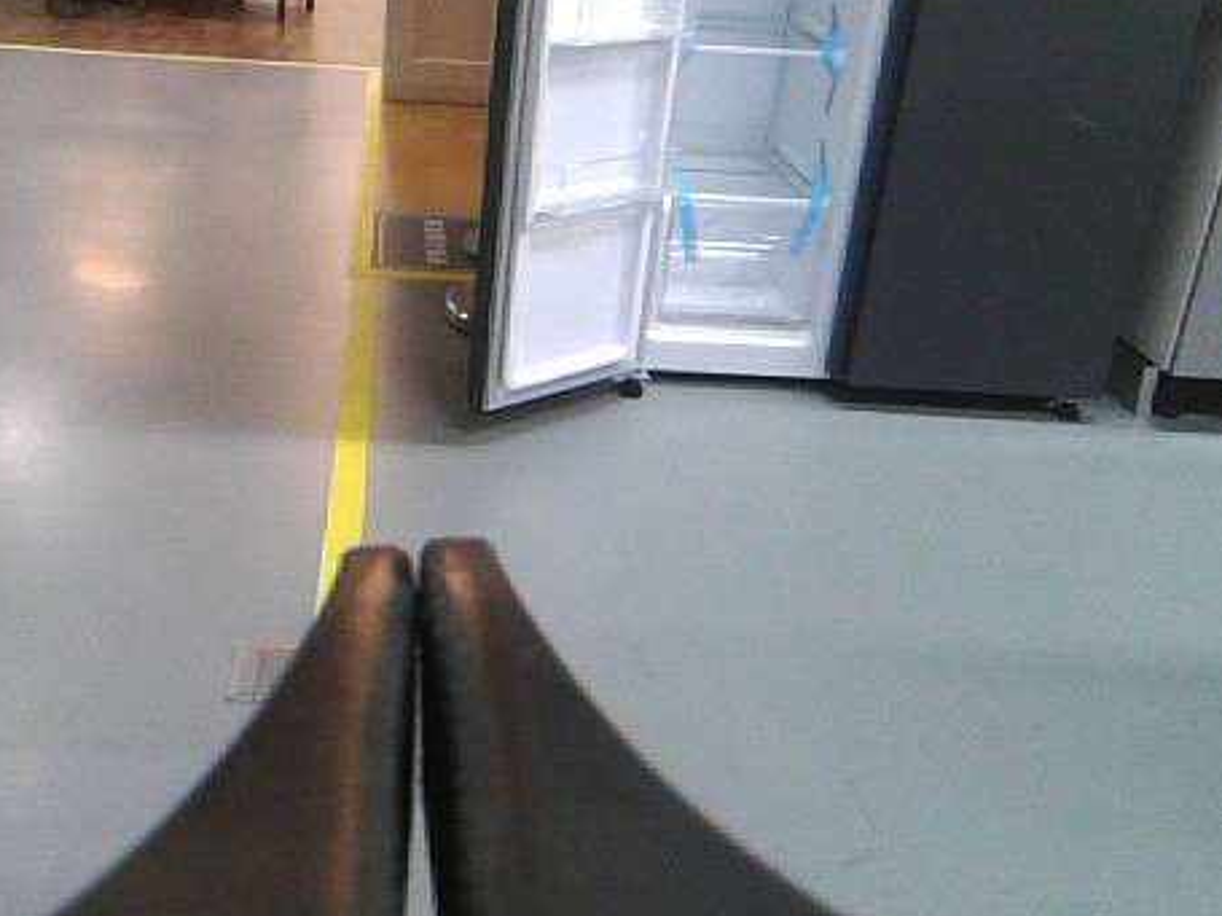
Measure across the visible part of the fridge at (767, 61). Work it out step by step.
Physical size ~ 115.9 cm
Opposite edges: (495, 61), (1183, 61)
Apparent size = 1183 - 495 = 688 px
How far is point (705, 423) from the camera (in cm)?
232.9
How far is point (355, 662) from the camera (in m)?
0.09
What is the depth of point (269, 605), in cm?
173.2
